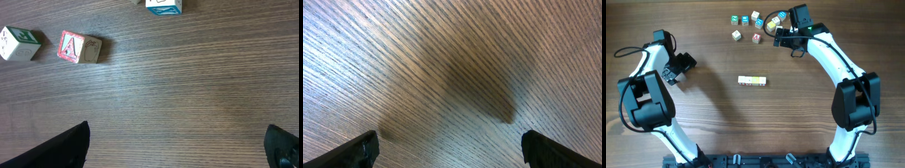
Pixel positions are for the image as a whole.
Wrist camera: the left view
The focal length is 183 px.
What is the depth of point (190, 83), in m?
0.19
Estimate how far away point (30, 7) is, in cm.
24.3
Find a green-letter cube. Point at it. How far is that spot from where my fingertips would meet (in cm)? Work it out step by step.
Where the fingertips would meet: at (176, 133), depth ~ 9.5 cm
Green-letter cube: at (16, 42), depth ~ 21.1 cm
Forward = object depth - fingertip depth = 21.1 - 9.5 = 11.6 cm
Right of the fingertips ~ -18.9 cm
Down from the fingertips ~ -6.4 cm
Distance = sqrt(forward**2 + right**2 + down**2) = sqrt(11.6**2 + (-18.9)**2 + (-6.4)**2) = 23.1 cm
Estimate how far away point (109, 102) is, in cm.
21.7
